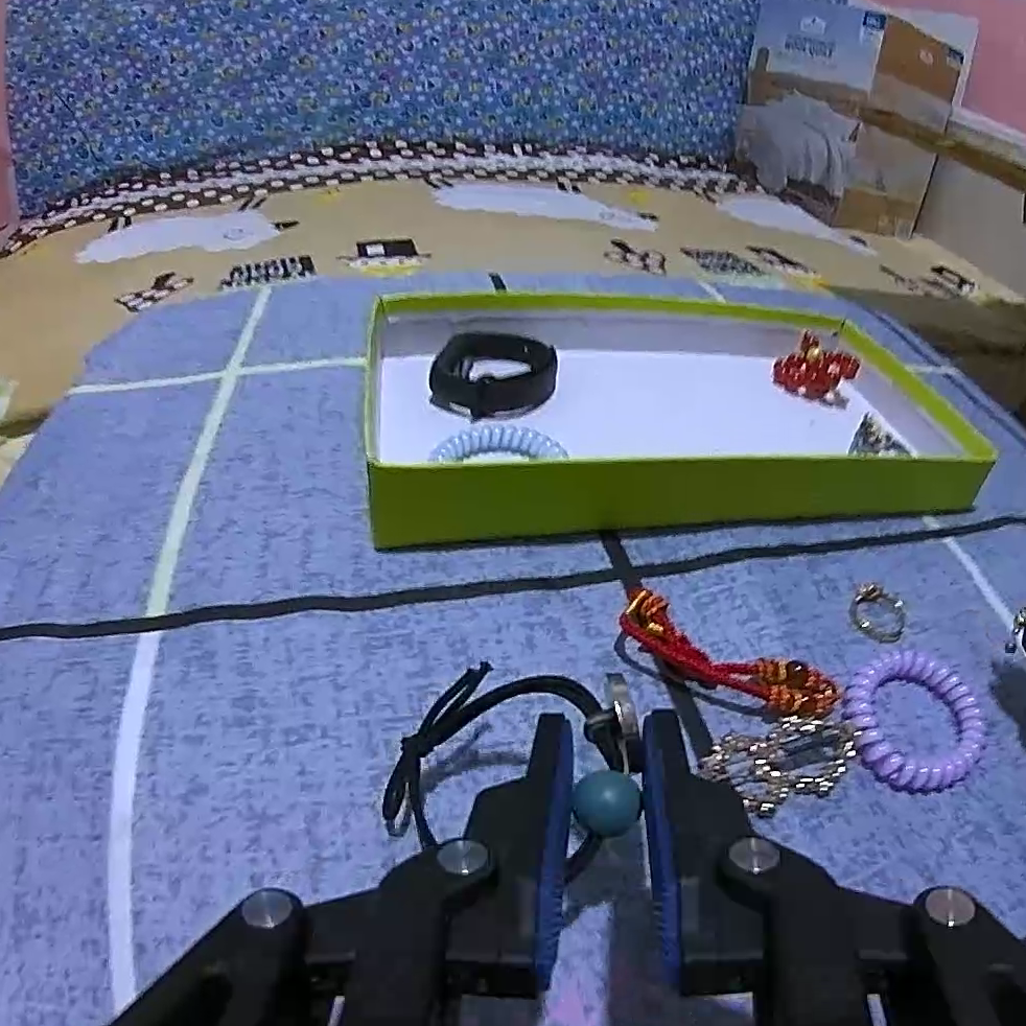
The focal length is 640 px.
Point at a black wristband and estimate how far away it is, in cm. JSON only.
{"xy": [487, 395], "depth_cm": 26.2}
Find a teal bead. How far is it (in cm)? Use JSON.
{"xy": [603, 801], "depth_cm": 11.0}
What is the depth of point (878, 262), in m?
0.972
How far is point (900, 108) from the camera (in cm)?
98.2
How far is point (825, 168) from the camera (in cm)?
111.0
